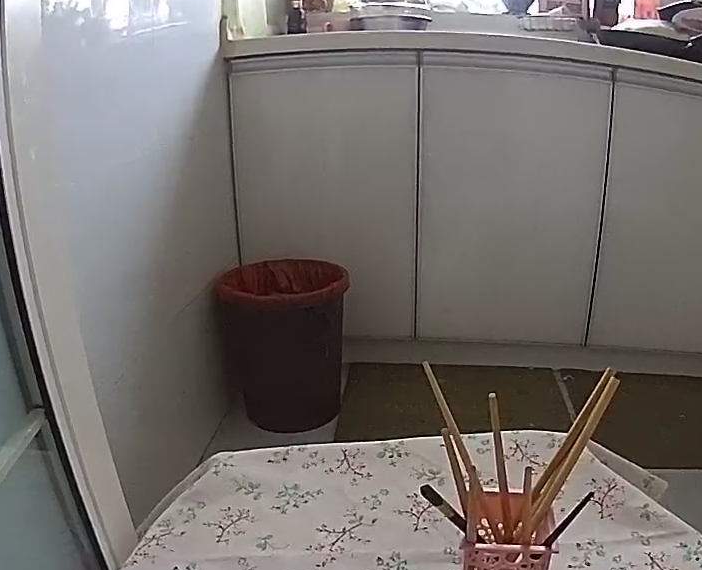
Relative to the camera, the spot at pixel (319, 199) is deeper than the bin at (287, 342) by 0.19 m.
The spot at pixel (319, 199) lies at a distance from the bin at (287, 342) of about 0.36 m.
The spot at pixel (380, 267) and the spot at pixel (382, 6) differ in depth, and the closer of them is the spot at pixel (380, 267).
Seen from the camera, the cabinets at (500, 207) lies at a depth of 1.31 m.
The range from the camera to the spot at pixel (420, 358) is 1.47 m.
The spot at pixel (374, 234) sits 1.36 m from the camera.
From the lens, the spot at pixel (511, 266) is about 1.35 m away.
The camera is separated from the spot at pixel (641, 154) by 1.22 m.
